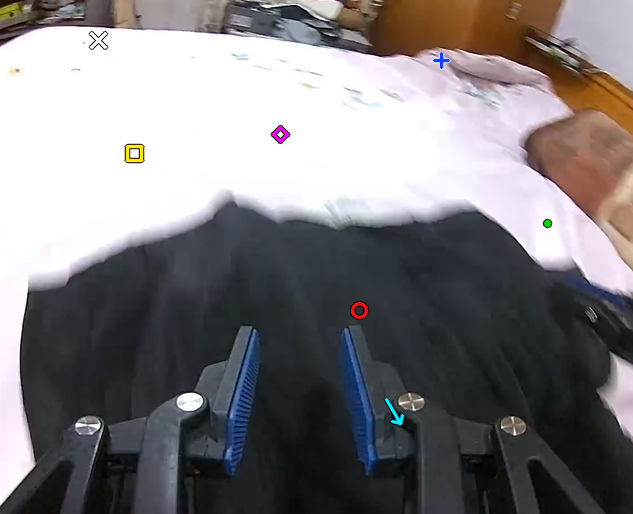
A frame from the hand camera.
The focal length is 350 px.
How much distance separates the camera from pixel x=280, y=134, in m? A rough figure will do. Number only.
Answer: 0.44
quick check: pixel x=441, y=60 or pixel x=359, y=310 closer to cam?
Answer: pixel x=359, y=310
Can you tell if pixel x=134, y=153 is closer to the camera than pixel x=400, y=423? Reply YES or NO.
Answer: NO
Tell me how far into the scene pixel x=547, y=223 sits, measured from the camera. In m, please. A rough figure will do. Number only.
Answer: 0.50
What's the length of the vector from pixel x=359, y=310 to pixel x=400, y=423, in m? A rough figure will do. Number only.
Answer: 0.13
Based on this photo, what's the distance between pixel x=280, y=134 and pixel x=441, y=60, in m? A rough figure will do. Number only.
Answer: 1.04
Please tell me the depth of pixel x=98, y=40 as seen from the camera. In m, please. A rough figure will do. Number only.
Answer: 0.59
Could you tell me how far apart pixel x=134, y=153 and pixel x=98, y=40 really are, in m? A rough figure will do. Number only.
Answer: 0.59
